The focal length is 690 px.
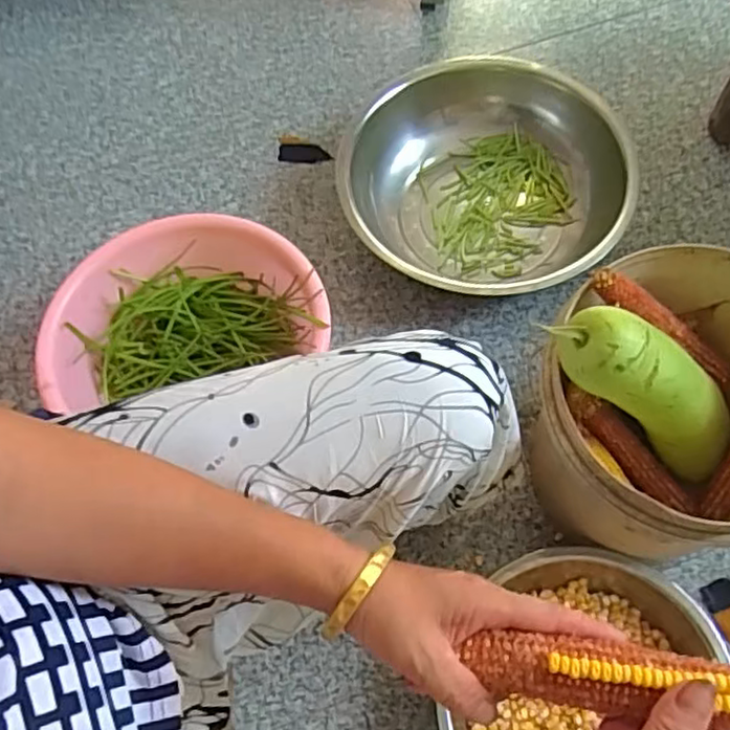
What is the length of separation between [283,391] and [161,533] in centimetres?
9.9

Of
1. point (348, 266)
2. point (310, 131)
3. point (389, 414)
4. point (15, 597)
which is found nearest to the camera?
point (15, 597)

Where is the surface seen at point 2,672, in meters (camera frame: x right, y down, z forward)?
(-0.151, 0.130, 0.299)

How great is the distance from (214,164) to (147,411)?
2.447 feet

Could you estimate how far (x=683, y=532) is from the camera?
526mm

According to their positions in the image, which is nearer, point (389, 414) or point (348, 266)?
point (389, 414)

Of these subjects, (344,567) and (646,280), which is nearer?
(344,567)

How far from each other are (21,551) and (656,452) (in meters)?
0.587

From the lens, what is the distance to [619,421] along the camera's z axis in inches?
26.61

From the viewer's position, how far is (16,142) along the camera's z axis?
1.117 metres

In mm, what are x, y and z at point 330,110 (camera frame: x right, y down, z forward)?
(-49, -388, 1096)

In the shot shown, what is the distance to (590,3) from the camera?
1.172 meters

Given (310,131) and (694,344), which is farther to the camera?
(310,131)

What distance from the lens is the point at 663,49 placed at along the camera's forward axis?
110.6cm

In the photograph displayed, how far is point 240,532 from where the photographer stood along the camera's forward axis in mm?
344

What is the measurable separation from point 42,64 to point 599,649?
4.011 feet

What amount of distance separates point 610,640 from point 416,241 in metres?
0.702

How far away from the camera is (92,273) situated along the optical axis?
86.0 cm

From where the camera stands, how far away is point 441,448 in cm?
38.3

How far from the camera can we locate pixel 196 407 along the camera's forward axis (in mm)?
390

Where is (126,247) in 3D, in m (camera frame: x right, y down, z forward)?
(-0.286, -0.140, 0.877)

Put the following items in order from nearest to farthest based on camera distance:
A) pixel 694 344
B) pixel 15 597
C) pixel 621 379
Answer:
1. pixel 15 597
2. pixel 621 379
3. pixel 694 344

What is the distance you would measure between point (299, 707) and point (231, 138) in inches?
31.52
